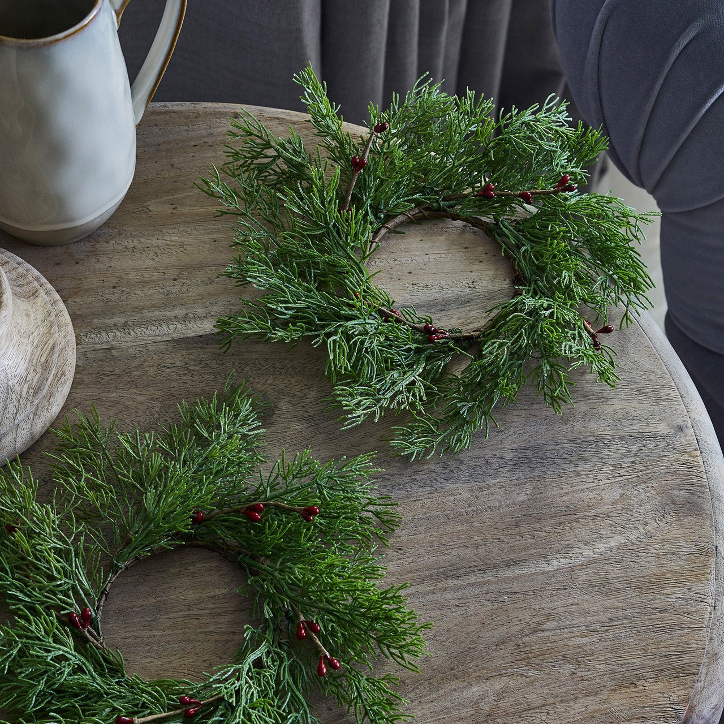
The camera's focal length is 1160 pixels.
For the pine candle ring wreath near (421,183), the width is 29.6 cm.
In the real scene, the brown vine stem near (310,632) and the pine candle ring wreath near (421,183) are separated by 32.8 cm, point to point.
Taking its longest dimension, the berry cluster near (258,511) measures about 6.8 cm.
